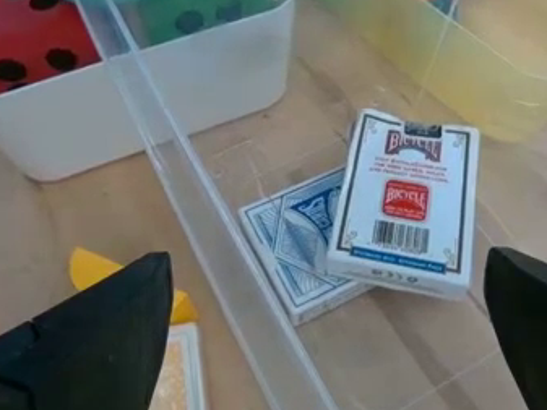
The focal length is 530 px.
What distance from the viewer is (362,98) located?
0.35 m

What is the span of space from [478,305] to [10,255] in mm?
256

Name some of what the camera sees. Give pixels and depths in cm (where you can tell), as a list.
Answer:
- red die (10, 21): 28.2 cm
- clear box (195, 209)

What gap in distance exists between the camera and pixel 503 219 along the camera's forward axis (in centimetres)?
29.3

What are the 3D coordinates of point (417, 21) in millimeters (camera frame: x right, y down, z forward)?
(89, -112, 318)

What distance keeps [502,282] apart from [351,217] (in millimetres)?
155

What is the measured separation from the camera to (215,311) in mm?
278

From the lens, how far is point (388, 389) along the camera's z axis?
249mm

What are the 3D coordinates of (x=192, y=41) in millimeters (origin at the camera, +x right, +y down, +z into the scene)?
(-42, -84, 272)

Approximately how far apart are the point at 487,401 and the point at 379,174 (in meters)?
0.12

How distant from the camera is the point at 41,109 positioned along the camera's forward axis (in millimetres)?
273

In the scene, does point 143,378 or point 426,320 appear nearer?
point 143,378

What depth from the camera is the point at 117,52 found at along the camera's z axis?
0.27 meters

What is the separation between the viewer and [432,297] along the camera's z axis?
270 mm

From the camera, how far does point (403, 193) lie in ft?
0.85

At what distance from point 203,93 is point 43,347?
255 millimetres

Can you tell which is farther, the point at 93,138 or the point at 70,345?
the point at 93,138

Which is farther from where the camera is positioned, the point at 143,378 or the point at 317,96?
the point at 317,96
